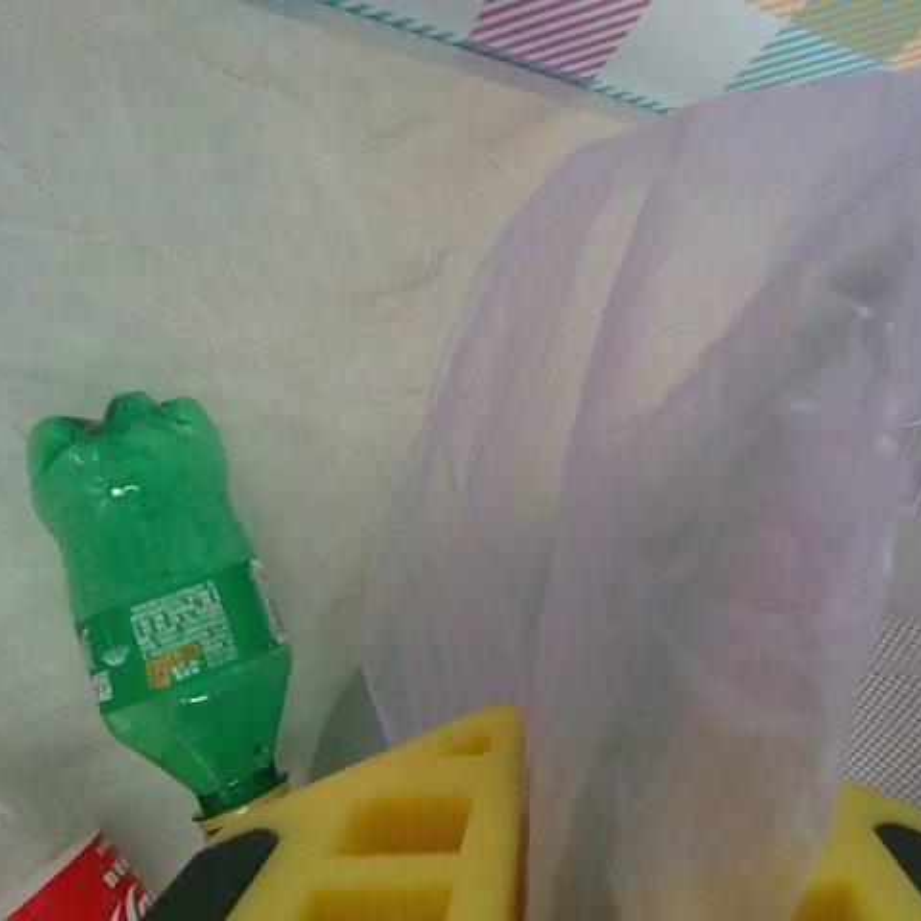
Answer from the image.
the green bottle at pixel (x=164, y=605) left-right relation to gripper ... Left.
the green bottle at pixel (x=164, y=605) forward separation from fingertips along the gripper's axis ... 0.127 m.
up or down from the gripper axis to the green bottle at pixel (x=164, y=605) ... Down.
